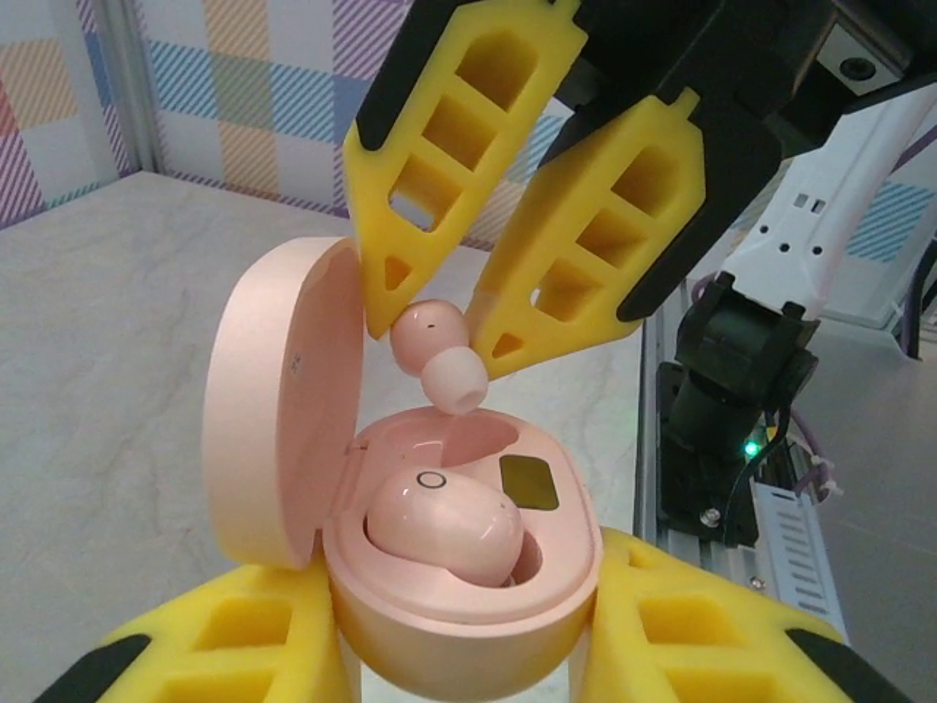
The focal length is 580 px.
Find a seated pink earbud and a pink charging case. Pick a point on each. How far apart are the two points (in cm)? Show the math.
Seated pink earbud: pixel (431, 516), depth ~ 7.2 cm
Pink charging case: pixel (290, 475), depth ~ 6.4 cm
Offset in the image plane ~ 1.7 cm
Depth offset = 7.2 - 6.4 = 0.8 cm
Total distance = sqrt(offset in the image plane**2 + depth offset**2) = sqrt(1.7**2 + 0.8**2) = 1.9 cm
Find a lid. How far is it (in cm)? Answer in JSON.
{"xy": [284, 372], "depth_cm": 5.8}
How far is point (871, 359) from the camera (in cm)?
62.8
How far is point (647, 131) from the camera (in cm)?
9.2
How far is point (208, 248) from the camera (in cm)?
65.3
